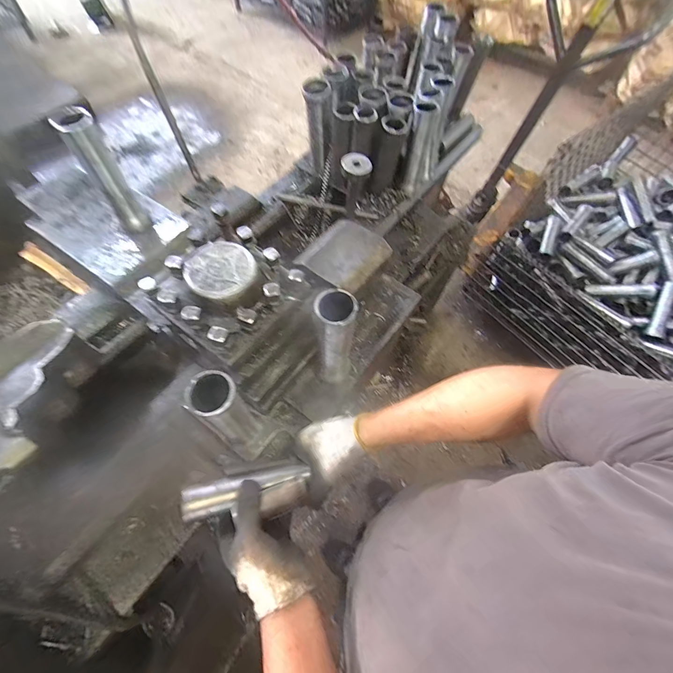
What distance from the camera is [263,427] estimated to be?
0.534 metres

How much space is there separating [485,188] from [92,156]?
1.516m

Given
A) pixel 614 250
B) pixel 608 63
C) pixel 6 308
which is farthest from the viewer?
pixel 608 63

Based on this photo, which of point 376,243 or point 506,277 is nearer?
point 376,243

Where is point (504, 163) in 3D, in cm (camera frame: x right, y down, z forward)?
(68.9, -71.0, 141.5)

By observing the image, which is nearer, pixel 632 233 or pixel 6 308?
pixel 632 233

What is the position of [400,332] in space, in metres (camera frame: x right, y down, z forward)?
(0.271, -0.015, 1.457)

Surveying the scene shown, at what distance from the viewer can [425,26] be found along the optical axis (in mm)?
836

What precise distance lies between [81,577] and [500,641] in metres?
0.596

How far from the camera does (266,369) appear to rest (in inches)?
19.77

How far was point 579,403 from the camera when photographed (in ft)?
0.984

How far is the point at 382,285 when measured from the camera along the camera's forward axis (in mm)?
680

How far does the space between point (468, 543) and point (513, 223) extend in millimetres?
1435

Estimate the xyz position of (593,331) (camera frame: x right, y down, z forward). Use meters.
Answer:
(0.900, -0.019, 1.211)

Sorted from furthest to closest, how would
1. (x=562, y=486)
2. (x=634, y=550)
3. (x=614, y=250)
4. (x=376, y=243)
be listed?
(x=614, y=250) > (x=376, y=243) > (x=562, y=486) > (x=634, y=550)

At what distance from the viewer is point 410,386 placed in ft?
4.876

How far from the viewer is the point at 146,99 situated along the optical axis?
221.9 centimetres

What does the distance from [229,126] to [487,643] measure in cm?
264.6

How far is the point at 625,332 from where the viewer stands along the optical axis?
114.6cm

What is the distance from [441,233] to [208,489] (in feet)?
2.568

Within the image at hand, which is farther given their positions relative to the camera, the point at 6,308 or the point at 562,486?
the point at 6,308

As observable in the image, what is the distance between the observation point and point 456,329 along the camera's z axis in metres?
1.683

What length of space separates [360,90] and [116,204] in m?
0.520
